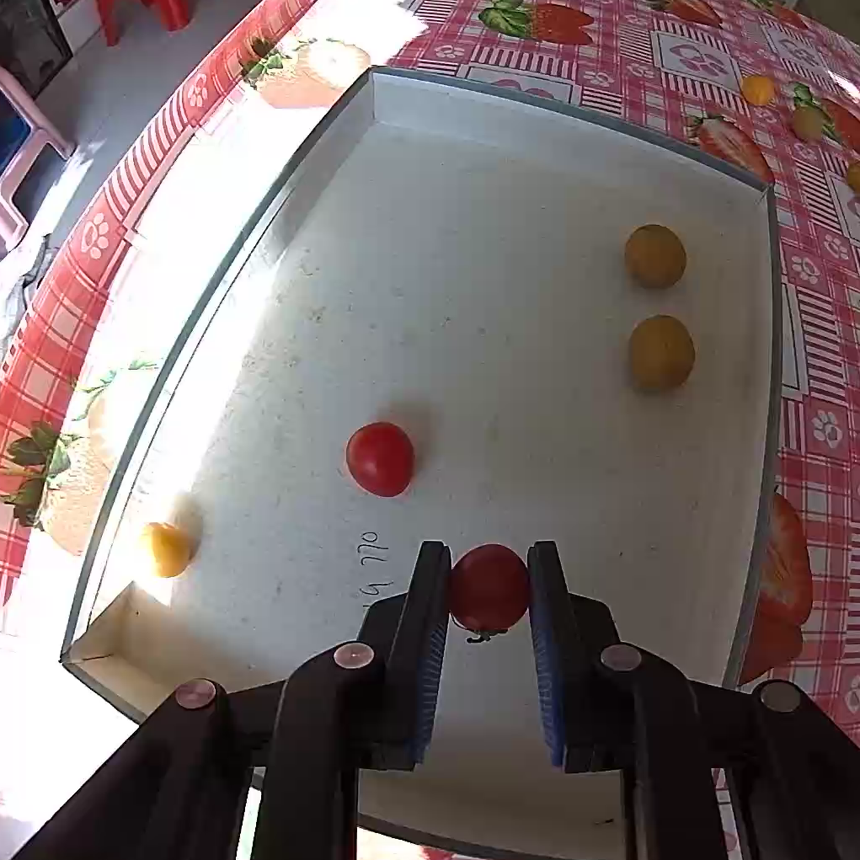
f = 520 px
For a person standing where the camera is and facing the same way, which hand, right or left, is nearer to the yellow fruit at 168,549? Answer: left
Starting at the yellow fruit at 168,549 and applying the offset to the red tomato at 379,454 twice, on which side of the red tomato at 379,454 do you land, right or left? Answer: right
